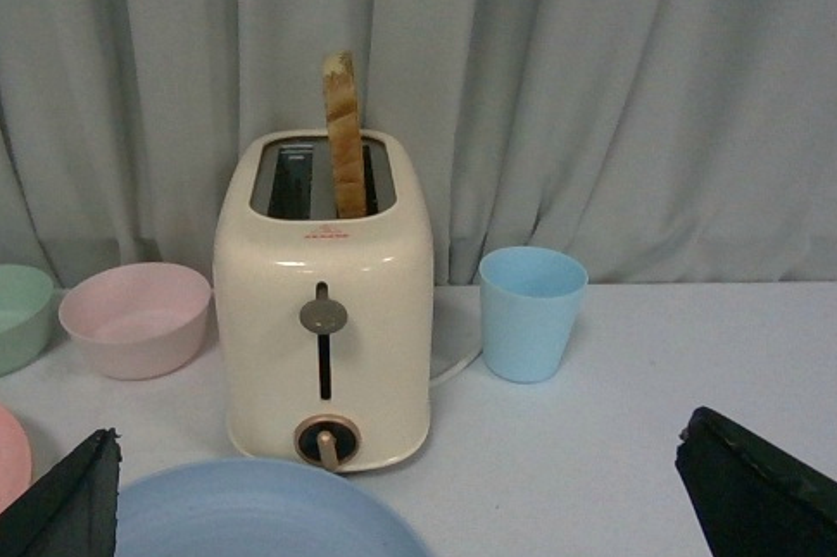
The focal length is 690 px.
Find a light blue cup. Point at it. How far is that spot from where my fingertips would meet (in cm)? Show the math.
Where the fingertips would meet: at (371, 433), depth ≈ 10.0 cm
Light blue cup: at (520, 344), depth ≈ 48.7 cm
Ahead = object depth - fingertip depth = 48.7 - 10.0 = 38.7 cm
Right of the fingertips ≈ 13.6 cm
Down from the fingertips ≈ 2.4 cm
Straight-line distance = √(ahead² + right² + down²) = √(38.7² + 13.6² + 2.4²) = 41.1 cm
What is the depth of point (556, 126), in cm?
52.4
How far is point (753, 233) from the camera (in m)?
0.58
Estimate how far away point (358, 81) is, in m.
0.52
